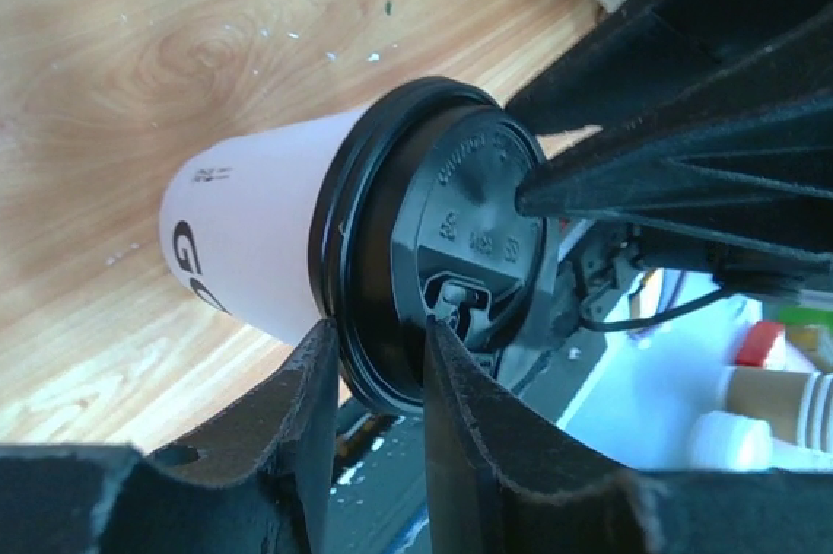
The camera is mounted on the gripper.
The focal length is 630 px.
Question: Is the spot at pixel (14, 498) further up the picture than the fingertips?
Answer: no

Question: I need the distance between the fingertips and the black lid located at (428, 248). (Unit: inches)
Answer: 0.9 inches

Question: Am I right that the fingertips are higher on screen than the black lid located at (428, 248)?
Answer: no

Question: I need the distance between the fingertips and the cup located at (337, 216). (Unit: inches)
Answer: 1.2 inches

